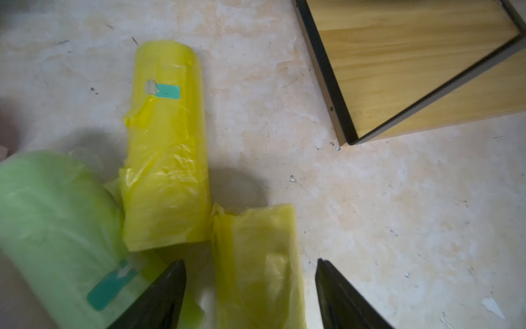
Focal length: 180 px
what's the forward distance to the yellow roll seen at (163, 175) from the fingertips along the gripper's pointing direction About 3.2 cm
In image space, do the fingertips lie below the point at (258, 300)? No
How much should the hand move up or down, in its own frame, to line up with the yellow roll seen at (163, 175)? Up by 3.5 cm
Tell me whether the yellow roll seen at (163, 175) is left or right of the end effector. Left
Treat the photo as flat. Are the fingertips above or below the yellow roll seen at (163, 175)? Below
